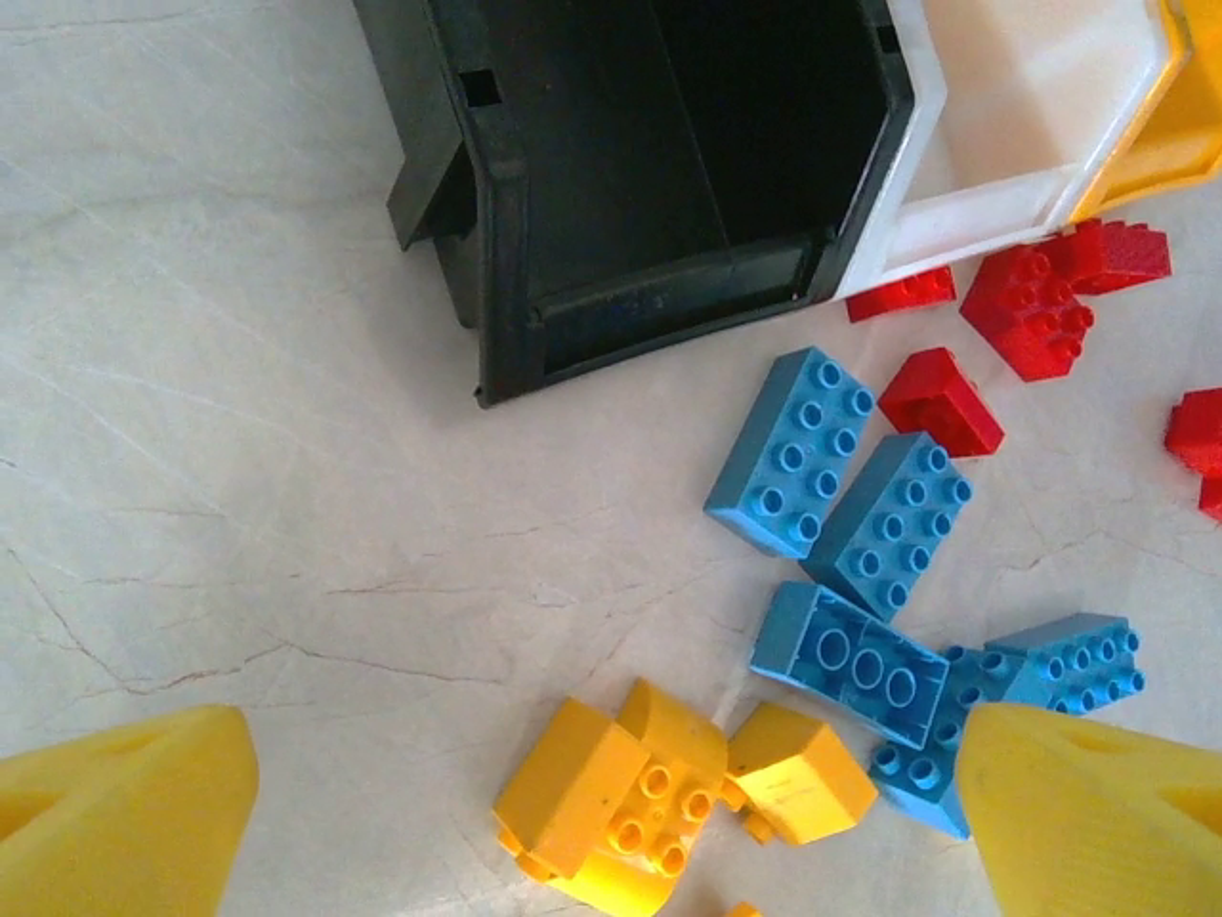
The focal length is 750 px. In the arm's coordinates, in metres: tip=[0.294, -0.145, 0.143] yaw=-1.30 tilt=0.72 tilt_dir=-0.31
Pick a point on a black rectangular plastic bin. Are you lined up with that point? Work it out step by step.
Black rectangular plastic bin: at (634, 176)
Going straight down, the gripper lands at: (403, 644)
Gap right in the picture ≈ 0.069 m
Gap up in the picture ≈ 0.146 m
Picture right, in the arm's axes = (cos(yaw), sin(yaw)) = (cos(-1.30), sin(-1.30)) = (0.267, -0.964)
Picture up, in the arm's axes = (-sin(yaw), cos(yaw)) = (0.964, 0.267)
Move = gap right × picture right + gap up × picture up = 0.069 × (0.267, -0.964) + 0.146 × (0.964, 0.267) = (0.159, -0.028) m
Goal = tip + move = (0.294, -0.145) + (0.159, -0.028) = (0.453, -0.173) m
Distance to move = √(0.159² + (-0.028)²) = 0.161 m
Lined up (within 0.02 m)? 0.161 ≥ 0.02, so no
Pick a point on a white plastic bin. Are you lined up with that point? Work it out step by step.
White plastic bin: at (1051, 77)
Going straight down, the gripper lands at: (403, 644)
Gap right in the picture ≈ 0.210 m
Gap up in the picture ≈ 0.192 m
Picture right, in the arm's axes = (cos(yaw), sin(yaw)) = (cos(-1.30), sin(-1.30)) = (0.267, -0.964)
Picture up, in the arm's axes = (-sin(yaw), cos(yaw)) = (0.964, 0.267)
Move = gap right × picture right + gap up × picture up = 0.210 × (0.267, -0.964) + 0.192 × (0.964, 0.267) = (0.241, -0.151) m
Goal = tip + move = (0.294, -0.145) + (0.241, -0.151) = (0.535, -0.296) m
Distance to move = √(0.241² + (-0.151)²) = 0.284 m
Lined up (within 0.02 m)? 0.284 ≥ 0.02, so no
